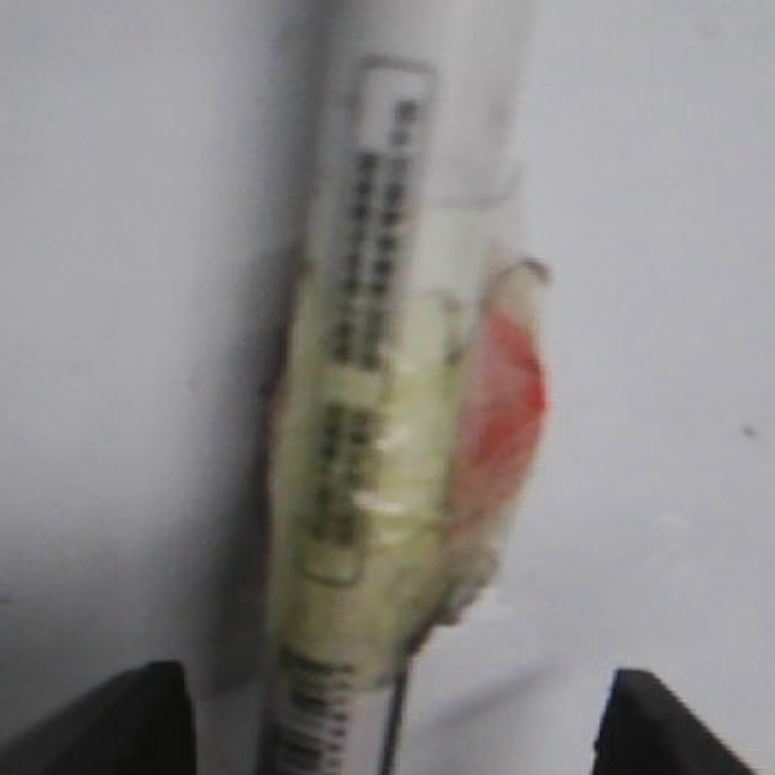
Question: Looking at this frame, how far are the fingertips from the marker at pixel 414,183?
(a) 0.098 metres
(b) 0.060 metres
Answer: (b)

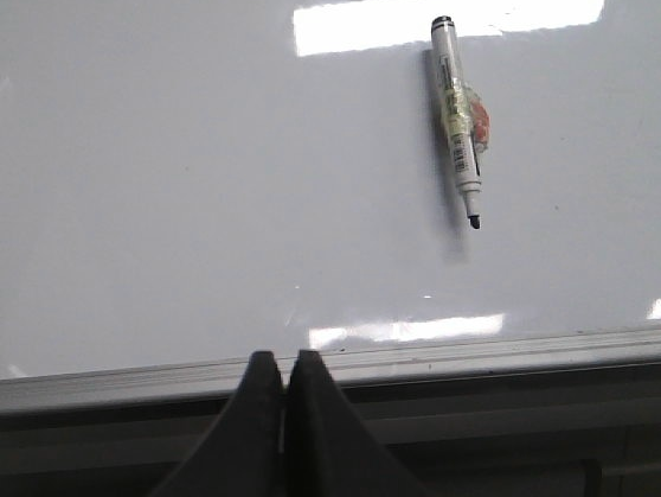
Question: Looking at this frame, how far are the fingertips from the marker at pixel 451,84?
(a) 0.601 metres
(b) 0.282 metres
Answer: (b)

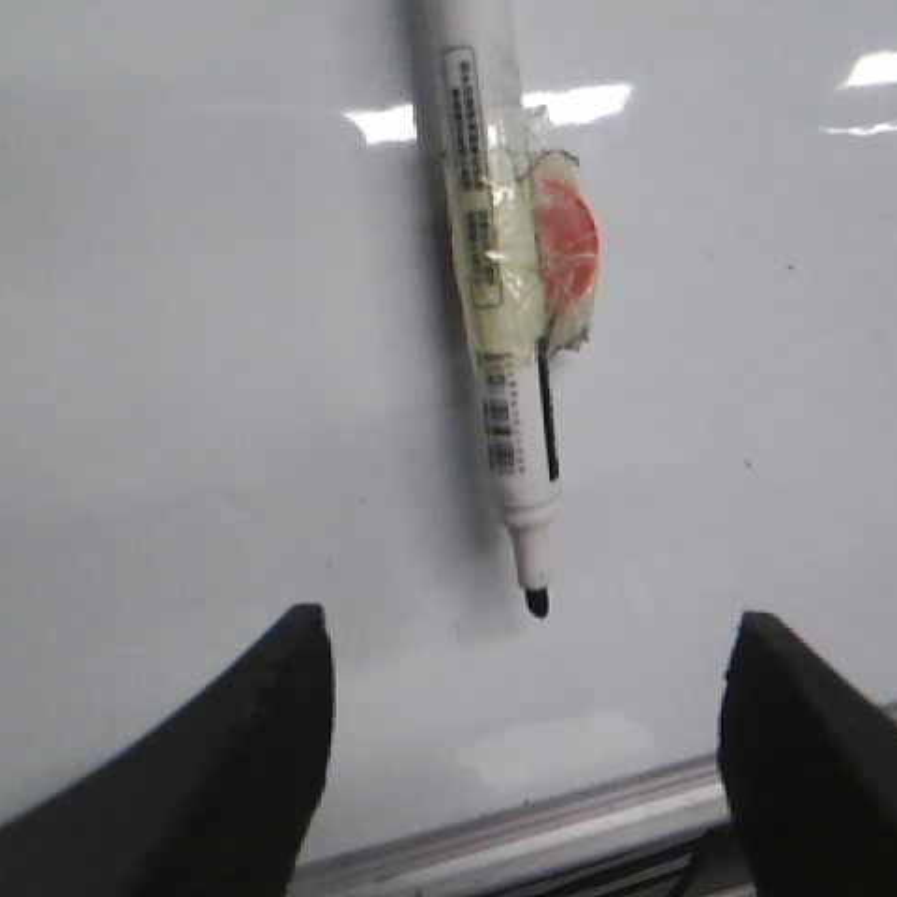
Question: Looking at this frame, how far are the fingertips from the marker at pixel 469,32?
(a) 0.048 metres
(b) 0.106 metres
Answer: (b)

